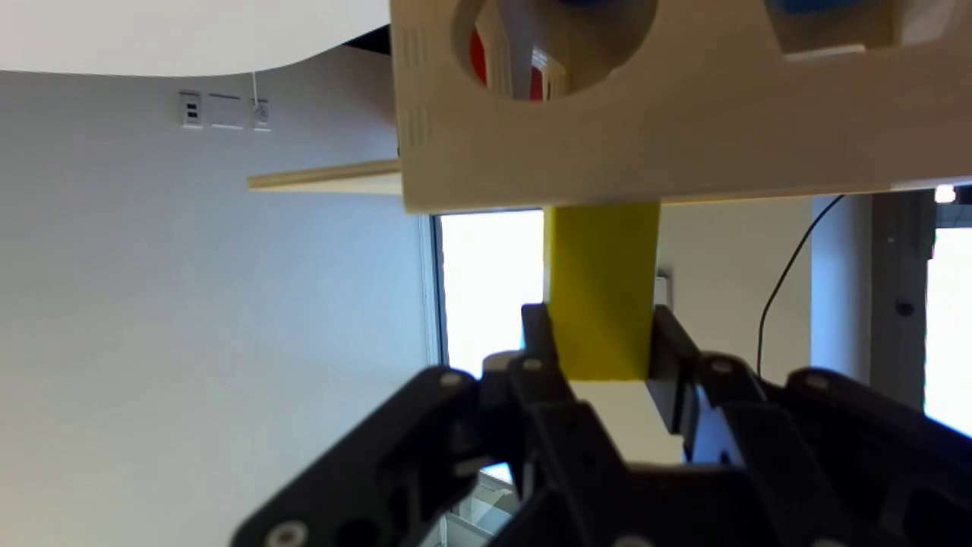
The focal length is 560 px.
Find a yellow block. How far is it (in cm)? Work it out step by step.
Position in the image: (598, 236)
Edge pixels: (544, 291), (652, 291)
Size in the image = 652 - 544 = 108 px
Physical size ≈ 2.9 cm
Distance = focal length · physical size / size in the image = 560 · 2.9 / 108 = 15.0 cm
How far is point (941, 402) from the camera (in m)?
1.465
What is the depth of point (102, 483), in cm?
186.7
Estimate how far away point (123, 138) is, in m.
1.817
